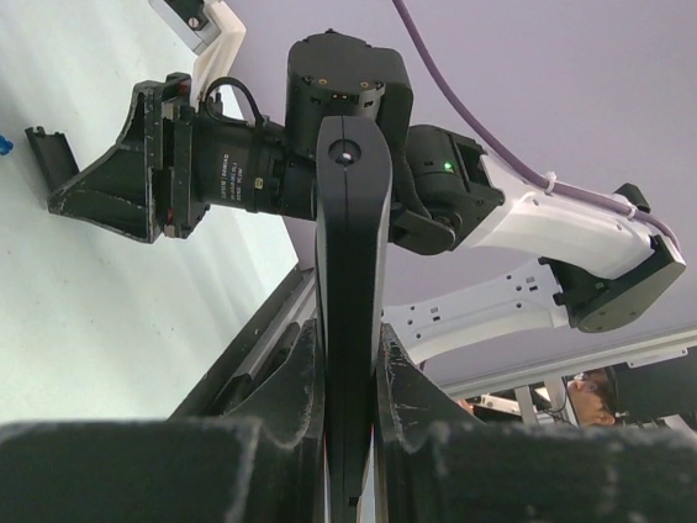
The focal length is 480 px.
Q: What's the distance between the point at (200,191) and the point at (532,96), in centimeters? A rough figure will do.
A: 61cm
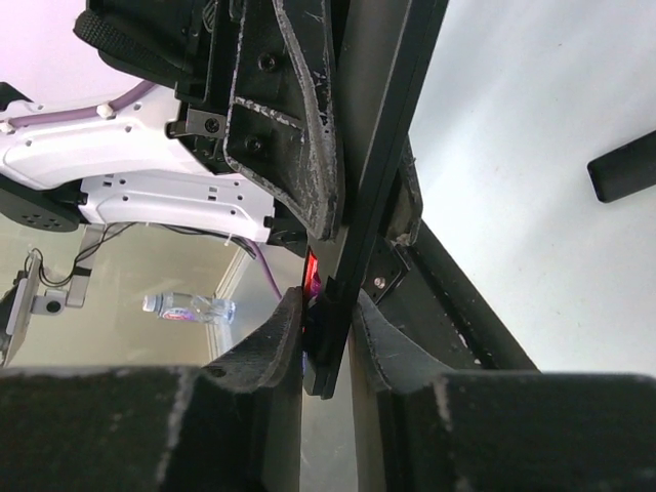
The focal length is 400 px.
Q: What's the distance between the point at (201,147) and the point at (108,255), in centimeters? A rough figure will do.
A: 77cm
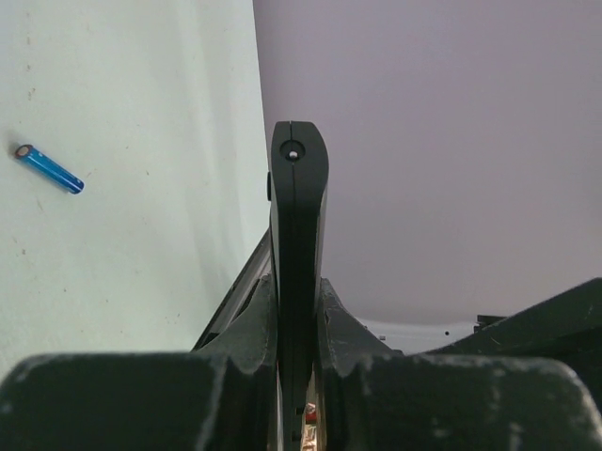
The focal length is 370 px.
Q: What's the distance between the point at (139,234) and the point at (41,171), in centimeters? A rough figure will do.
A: 11cm
